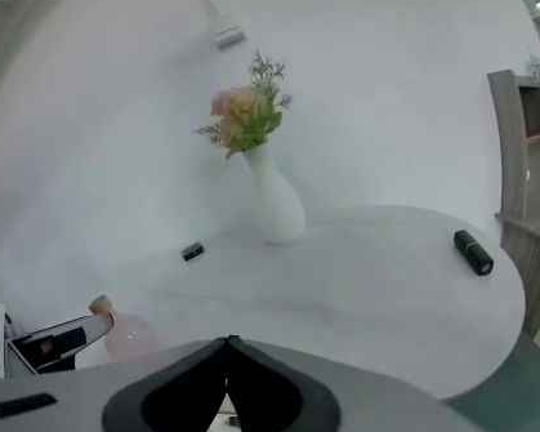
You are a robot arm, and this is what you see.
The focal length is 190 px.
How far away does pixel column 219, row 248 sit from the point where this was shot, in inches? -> 20.1 in
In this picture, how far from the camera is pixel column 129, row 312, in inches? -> 12.7 in
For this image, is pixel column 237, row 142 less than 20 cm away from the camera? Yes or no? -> no
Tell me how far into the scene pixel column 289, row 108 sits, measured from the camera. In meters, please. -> 0.548 m
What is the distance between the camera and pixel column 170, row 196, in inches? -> 23.4 in
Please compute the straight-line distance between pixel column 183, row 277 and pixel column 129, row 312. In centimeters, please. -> 15.0 cm
